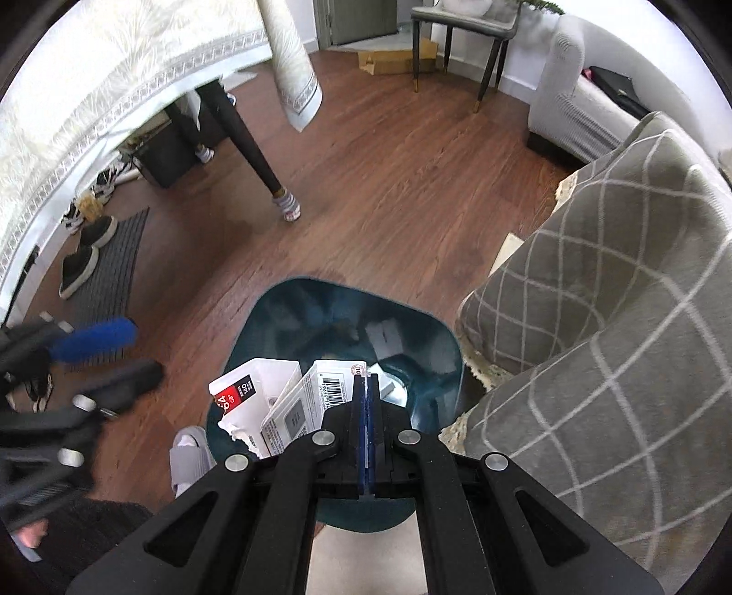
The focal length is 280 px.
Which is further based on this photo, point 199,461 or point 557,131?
point 557,131

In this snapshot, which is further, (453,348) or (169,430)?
(169,430)

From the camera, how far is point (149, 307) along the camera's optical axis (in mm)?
599

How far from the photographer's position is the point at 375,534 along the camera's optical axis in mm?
401

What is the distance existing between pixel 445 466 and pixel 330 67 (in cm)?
180.9

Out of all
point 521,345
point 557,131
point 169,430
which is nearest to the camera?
point 521,345

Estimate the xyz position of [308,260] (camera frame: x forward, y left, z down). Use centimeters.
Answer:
(63.2, 13.1, -11.0)

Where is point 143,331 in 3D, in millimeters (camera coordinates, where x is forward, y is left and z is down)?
(574, 590, 61)

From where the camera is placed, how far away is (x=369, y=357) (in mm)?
501

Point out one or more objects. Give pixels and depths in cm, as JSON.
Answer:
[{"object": "trash bin", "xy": [275, 316], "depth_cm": 32.2}, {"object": "wooden floor", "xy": [389, 183], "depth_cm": 72.3}]

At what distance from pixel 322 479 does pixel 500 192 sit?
2.830 ft

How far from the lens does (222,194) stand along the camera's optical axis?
738mm

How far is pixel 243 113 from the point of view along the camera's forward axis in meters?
0.965

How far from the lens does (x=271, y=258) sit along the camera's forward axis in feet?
2.092

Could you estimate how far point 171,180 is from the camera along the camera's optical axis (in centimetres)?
77.4

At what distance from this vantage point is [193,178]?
79.1 centimetres

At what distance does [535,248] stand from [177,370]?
2.276ft

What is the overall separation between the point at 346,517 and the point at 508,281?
25.2 centimetres
